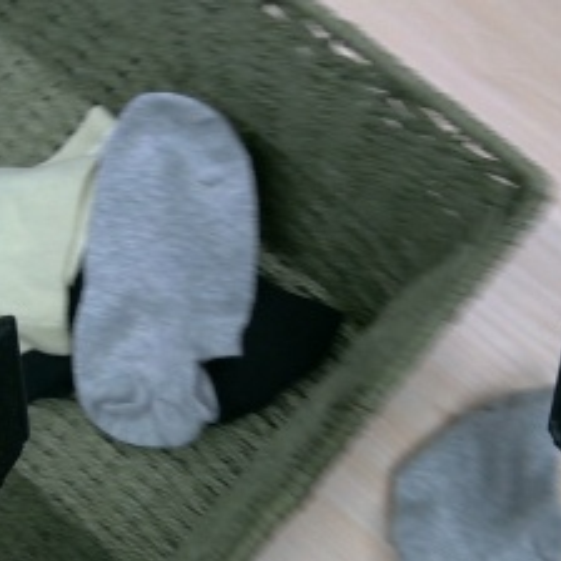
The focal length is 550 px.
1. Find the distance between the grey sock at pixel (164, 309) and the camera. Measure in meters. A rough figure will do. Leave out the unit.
0.24
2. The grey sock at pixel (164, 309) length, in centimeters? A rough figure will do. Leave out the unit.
15
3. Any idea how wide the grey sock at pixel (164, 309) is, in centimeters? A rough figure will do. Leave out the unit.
7
